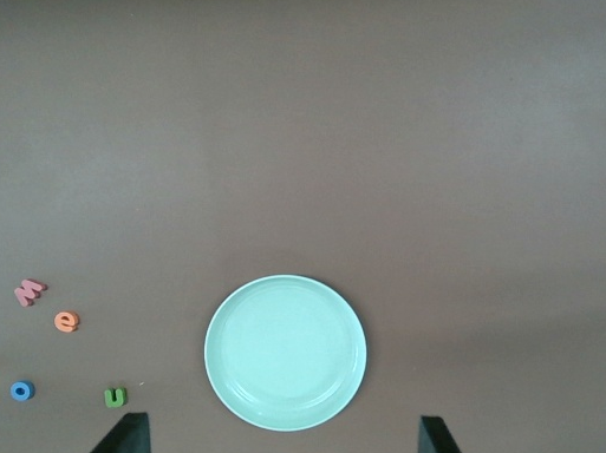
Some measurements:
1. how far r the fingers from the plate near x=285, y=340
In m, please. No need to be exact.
0.41 meters
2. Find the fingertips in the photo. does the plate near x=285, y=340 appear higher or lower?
higher
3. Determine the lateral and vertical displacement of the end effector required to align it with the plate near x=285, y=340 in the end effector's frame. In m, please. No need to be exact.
0.03 meters to the left, 0.09 meters down
